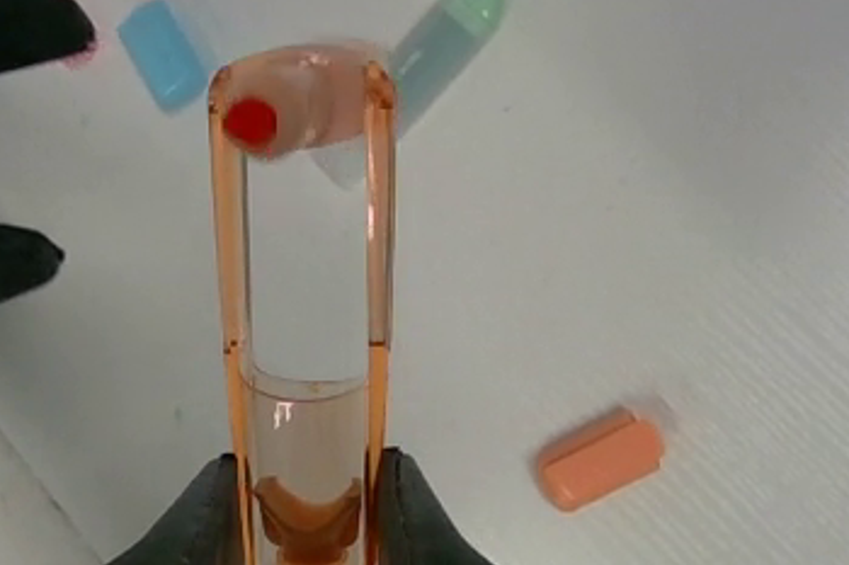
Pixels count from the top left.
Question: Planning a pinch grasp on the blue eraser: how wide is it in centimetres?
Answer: 2.5

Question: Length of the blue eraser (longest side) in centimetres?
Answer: 4.3

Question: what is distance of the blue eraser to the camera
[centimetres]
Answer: 38.2

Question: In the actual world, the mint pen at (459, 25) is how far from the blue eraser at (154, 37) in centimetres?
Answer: 12.4

